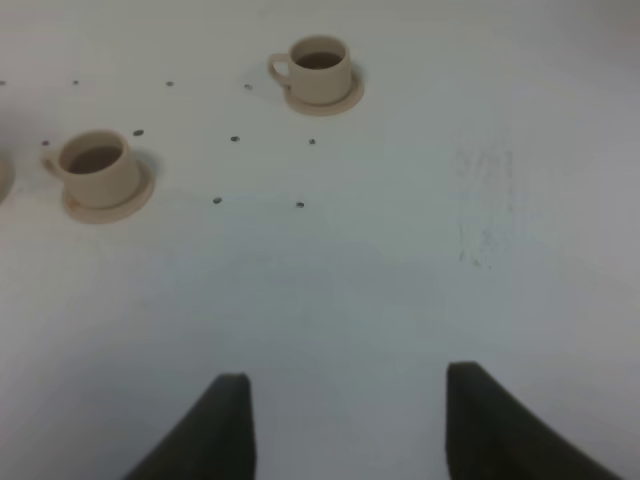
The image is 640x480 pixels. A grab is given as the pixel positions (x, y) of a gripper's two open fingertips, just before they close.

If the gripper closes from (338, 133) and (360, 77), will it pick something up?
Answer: No

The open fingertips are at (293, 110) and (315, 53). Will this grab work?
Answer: Yes

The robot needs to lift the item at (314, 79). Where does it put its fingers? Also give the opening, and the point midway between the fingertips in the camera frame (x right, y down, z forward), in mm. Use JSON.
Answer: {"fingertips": [[270, 99], [368, 68]], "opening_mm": 88, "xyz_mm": [0, -115, 412]}

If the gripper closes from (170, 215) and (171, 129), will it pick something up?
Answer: No

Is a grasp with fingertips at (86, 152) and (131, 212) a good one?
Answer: Yes

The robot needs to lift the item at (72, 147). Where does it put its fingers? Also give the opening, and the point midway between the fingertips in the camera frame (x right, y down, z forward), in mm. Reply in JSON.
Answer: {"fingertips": [[58, 204], [153, 159]], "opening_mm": 71, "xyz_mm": [-153, -30, 363]}

